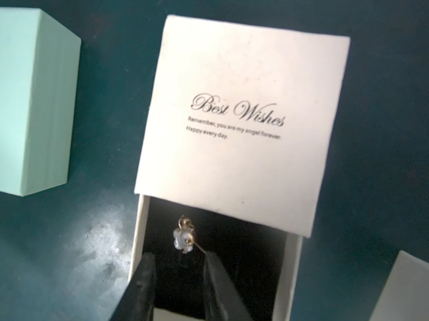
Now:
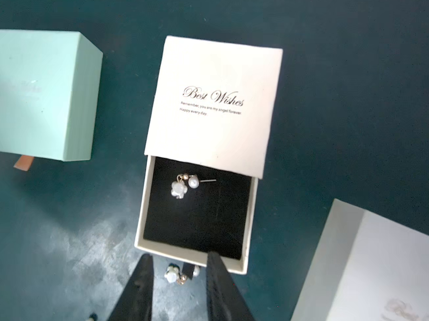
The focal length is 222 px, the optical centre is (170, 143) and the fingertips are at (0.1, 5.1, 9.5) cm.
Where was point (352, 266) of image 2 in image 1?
out of view
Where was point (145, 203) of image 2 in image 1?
[136, 255]
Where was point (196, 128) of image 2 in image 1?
[210, 158]
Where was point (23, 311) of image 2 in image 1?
out of view
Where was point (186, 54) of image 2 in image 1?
[196, 43]
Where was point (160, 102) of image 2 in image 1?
[158, 116]
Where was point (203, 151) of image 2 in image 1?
[221, 192]
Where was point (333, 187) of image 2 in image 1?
[398, 235]
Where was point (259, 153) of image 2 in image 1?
[307, 200]
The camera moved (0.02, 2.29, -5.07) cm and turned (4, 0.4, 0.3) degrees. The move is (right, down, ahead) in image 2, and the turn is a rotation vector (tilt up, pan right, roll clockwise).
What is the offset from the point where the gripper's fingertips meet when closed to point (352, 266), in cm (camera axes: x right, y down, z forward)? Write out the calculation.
Same point in image 1: out of view, so can't triangulate
Depth by eye ≈ 13.1 cm
Right of the camera ≈ 10.8 cm
Down from the camera ≈ 6.8 cm
From the fingertips = (right, down, depth) - fingertips = (10.8, 6.8, 13.1) - (0.1, 5.1, 9.5) = (10.7, 1.7, 3.6) cm
Is that point where the fingertips would close? no
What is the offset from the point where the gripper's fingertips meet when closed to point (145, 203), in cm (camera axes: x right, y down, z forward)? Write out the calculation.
Same point in image 1: (136, 255)
Lens distortion: small
With the camera's turn undone = (136, 255) rotated by (-4, -0.4, -0.3) degrees = (134, 276)
Shift in y = 276 - 203 = 73 px
Pixels from centre = 276 - 143 = 133 px
Depth = (focal length × move down - pixels from centre × move ahead) / shift = (222 × 2.29 - 133 × (-5.07)) / 73 = (508.38 - (-674.31)) / 73 = 1182.69 / 73 = 16.2 cm
Right of the camera ≈ -1.8 cm
Down from the camera ≈ 4.1 cm
From the fingertips = (right, down, depth) - fingertips = (-1.8, 4.1, 16.2) - (0.1, 5.1, 9.5) = (-1.9, -1.0, 6.7) cm
Is that point where the fingertips would close? no
